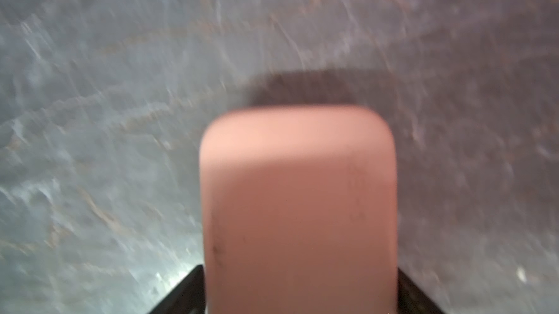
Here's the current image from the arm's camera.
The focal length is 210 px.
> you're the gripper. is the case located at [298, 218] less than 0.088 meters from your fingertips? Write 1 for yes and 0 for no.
1
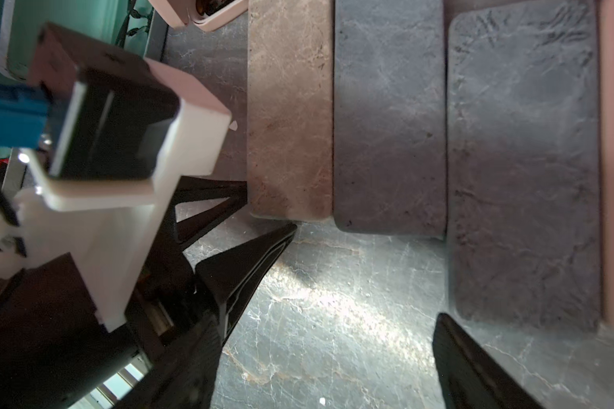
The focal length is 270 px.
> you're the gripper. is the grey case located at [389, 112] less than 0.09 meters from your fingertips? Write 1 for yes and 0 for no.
0
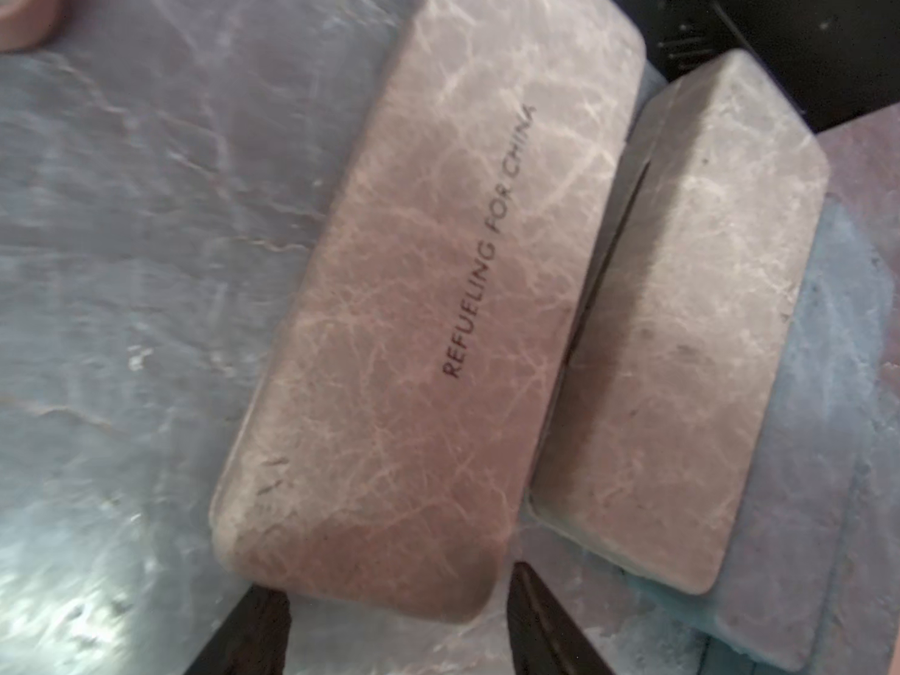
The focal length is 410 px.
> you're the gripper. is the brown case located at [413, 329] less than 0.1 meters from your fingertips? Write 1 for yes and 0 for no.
1
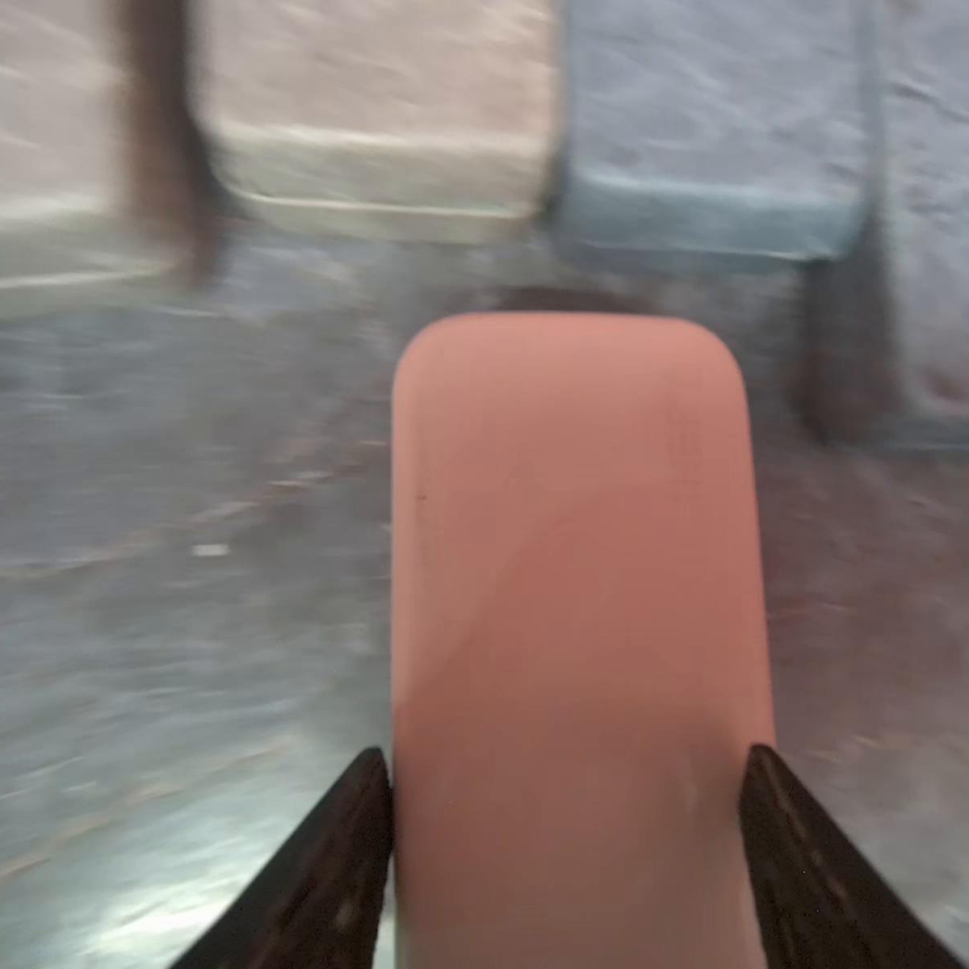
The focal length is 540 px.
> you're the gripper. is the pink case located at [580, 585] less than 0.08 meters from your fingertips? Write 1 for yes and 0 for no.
1
